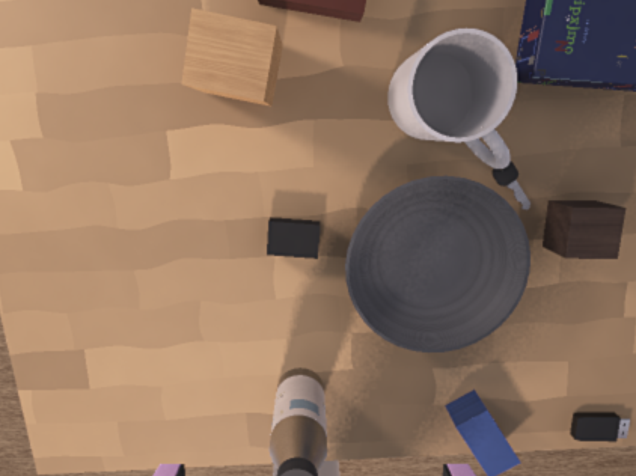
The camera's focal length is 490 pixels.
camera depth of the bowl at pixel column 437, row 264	0.445m.
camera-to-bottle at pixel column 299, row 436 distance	0.369m.
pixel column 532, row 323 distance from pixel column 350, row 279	0.184m.
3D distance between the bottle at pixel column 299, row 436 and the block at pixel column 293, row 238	0.159m.
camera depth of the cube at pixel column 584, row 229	0.402m.
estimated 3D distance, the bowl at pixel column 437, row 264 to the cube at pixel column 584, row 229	0.118m.
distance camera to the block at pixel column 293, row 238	0.421m.
